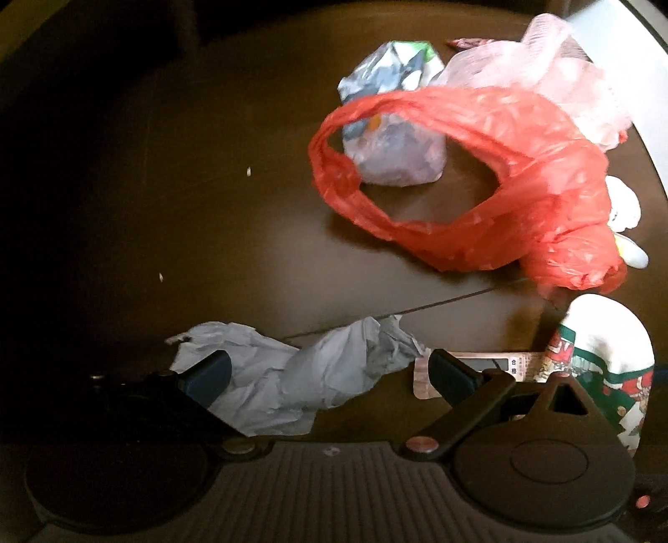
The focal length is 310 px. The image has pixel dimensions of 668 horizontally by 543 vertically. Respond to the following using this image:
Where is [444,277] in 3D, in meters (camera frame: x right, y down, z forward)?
(0.079, -0.001, 0.199)

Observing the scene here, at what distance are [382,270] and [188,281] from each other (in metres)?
0.14

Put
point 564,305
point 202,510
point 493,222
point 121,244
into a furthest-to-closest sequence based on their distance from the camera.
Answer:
point 121,244 → point 564,305 → point 493,222 → point 202,510

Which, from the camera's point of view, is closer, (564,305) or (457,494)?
(457,494)

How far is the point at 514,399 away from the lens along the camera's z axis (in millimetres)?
80

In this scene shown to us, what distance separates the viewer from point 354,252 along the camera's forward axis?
208 millimetres

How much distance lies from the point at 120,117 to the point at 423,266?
34.0 cm

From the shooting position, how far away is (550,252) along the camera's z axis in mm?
156

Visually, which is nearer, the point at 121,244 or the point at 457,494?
the point at 457,494

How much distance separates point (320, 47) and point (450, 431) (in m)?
0.32

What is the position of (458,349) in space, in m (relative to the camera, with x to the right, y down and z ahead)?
(0.086, 0.047, 0.190)

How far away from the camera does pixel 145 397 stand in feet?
0.26

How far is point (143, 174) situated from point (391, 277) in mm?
230

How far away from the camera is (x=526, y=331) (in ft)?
0.61

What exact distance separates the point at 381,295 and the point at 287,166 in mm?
117

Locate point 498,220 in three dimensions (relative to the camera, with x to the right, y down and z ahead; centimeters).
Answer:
(9.7, -3.3, 15.6)

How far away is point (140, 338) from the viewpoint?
0.21 m

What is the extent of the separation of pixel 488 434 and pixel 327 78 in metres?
0.28

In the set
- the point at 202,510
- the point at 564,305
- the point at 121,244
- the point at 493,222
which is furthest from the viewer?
the point at 121,244

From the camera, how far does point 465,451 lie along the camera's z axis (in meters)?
0.05

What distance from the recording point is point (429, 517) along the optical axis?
0.04 meters

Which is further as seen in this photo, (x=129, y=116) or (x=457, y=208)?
(x=129, y=116)

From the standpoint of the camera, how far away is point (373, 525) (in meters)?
0.04
